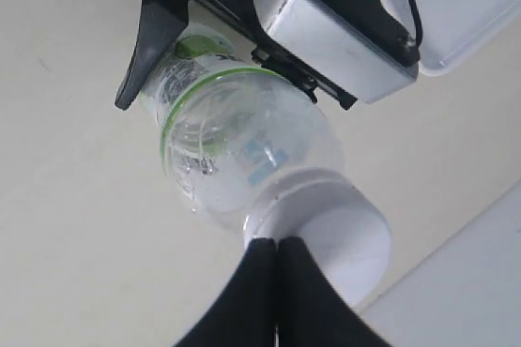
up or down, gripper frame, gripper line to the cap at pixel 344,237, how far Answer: Up by 0.8 centimeters
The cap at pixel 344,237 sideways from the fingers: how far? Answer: Right by 1.7 centimeters
